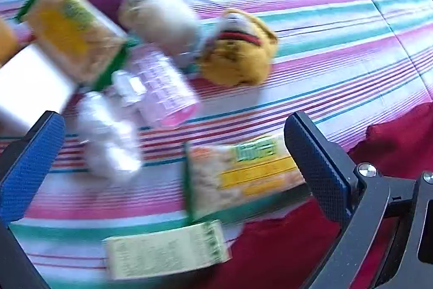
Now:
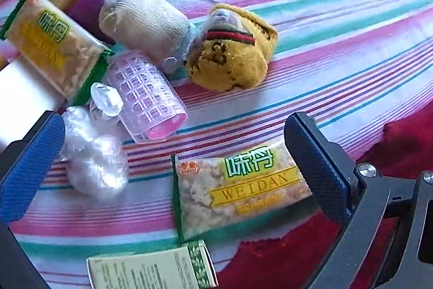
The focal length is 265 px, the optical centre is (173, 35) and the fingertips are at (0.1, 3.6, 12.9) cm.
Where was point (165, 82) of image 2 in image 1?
[181, 74]
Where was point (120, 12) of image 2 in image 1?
[143, 7]
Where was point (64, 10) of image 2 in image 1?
[87, 0]
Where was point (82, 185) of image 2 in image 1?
[98, 168]
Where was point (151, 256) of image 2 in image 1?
[169, 233]
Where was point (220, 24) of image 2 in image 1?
[233, 26]
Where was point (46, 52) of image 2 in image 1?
[67, 38]
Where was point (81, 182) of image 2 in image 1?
[98, 164]
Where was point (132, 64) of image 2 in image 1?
[150, 56]
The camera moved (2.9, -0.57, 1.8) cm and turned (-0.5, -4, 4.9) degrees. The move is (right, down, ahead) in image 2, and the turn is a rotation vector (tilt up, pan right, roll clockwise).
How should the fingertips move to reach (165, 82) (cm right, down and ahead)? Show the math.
Match in image 1: (181, 74)
Lens distortion: small
With the camera's turn undone = (181, 74) rotated by (0.5, 4, -4.9) degrees = (203, 70)
Shift in x = 203 − 165 = 38 px
Pixels from centre = 203 − 173 = 30 px
Depth = (focal length × move right − pixels from centre × move ahead) / shift = (265 × 2.9 − 30 × 1.8) / 38 = (768.5 − 54) / 38 = 714.5 / 38 = 18.8 cm
Right of the camera = (x − centre x) × depth / focal length = (165 − 173) × 18.8 / 265 = -0.6 cm
Down from the camera = (y − centre y) × depth / focal length = (82 − 35) × 18.8 / 265 = 3.3 cm
Offset = (right, down, depth) − fingertips = (-0.6, 3.3, 18.8) − (0.1, 3.6, 12.9) = (-0.7, -0.3, 5.9) cm
Between the fingers? no
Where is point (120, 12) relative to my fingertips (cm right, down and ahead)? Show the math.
Match in image 1: (143, 7)
Lens distortion: small
With the camera's turn undone = (143, 7) rotated by (0.5, 4, -4.9) degrees = (159, 7)
Shift in x = 159 − 120 = 39 px
Pixels from centre = 159 − 173 = -14 px
Depth = (focal length × move right − pixels from centre × move ahead) / shift = (265 × 2.9 − (-14) × 1.8) / 39 = (768.5 − (-25.2)) / 39 = 793.7 / 39 = 20.4 cm
Right of the camera = (x − centre x) × depth / focal length = (120 − 173) × 20.4 / 265 = -4.1 cm
Down from the camera = (y − centre y) × depth / focal length = (12 − 35) × 20.4 / 265 = -1.8 cm
Offset = (right, down, depth) − fingertips = (-4.1, -1.8, 20.4) − (0.1, 3.6, 12.9) = (-4.2, -5.4, 7.5) cm
Between the fingers? no
